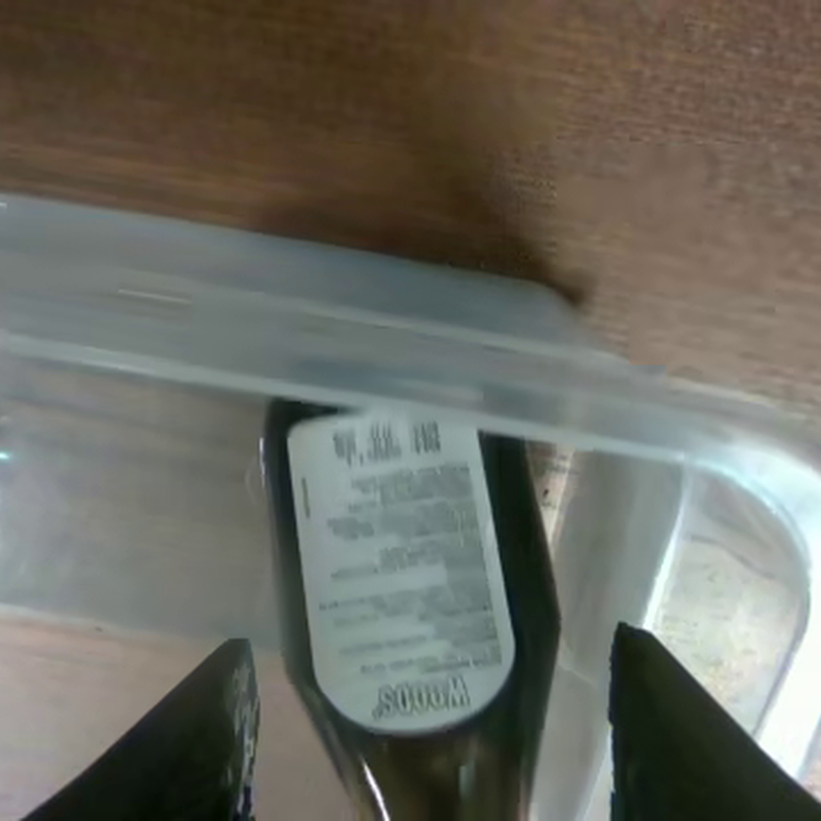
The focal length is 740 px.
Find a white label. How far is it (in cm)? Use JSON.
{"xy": [413, 646], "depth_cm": 12.5}
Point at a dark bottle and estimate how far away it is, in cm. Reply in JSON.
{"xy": [418, 600], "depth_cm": 12.7}
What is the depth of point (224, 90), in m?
0.15
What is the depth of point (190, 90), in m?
0.15
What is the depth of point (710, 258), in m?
0.16
